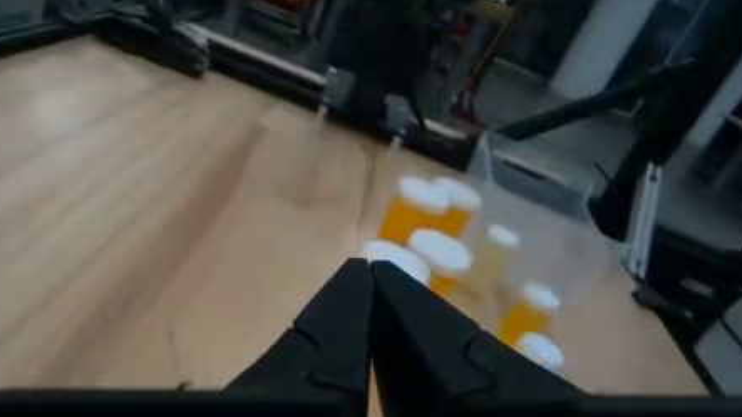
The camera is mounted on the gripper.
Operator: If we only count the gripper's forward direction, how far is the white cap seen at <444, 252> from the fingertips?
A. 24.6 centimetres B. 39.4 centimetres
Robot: A.
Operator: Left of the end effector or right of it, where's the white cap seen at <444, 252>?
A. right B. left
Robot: A.
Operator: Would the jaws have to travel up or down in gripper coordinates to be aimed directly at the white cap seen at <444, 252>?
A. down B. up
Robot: A.
